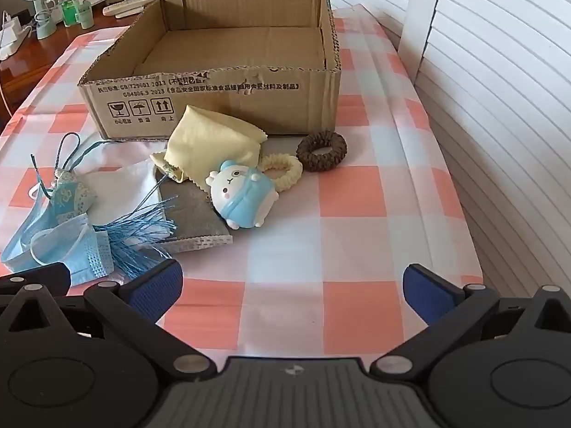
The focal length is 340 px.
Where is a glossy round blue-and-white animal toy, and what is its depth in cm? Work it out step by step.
Location: (242, 194)
Opposite edges: (221, 165), (264, 221)
Apparent span = sqrt((264 - 221)^2 + (221 - 165)^2) = 71 px
Actual span: about 5.4 cm
Distance from the camera = focal length * actual span / apparent span = 340 * 5.4 / 71 = 25.9 cm
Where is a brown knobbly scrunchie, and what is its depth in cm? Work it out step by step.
Location: (314, 163)
Opposite edges: (298, 158), (346, 144)
Apparent span = sqrt((346 - 298)^2 + (158 - 144)^2) = 50 px
Actual span: about 4.7 cm
Distance from the camera = focal length * actual span / apparent span = 340 * 4.7 / 50 = 32.0 cm
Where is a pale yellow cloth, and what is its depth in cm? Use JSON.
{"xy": [207, 138], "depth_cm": 28.2}
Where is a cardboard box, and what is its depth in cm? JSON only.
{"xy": [255, 57], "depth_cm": 42.0}
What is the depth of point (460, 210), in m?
0.288
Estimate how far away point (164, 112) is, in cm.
31.0
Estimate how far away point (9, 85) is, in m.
0.546
